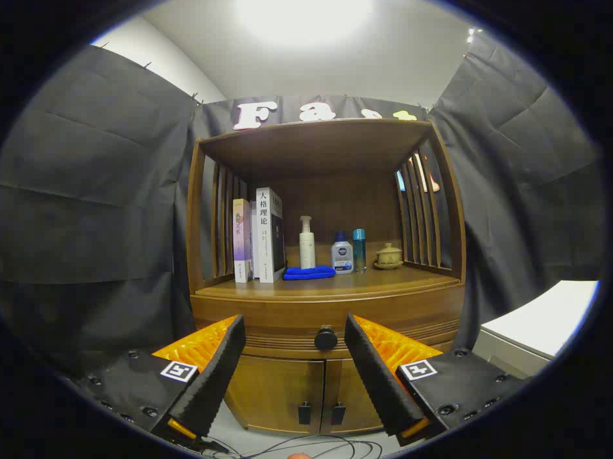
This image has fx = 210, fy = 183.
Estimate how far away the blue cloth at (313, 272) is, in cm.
53.8
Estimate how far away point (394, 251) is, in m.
0.567
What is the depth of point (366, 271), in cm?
58.5
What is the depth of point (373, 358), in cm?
8.3
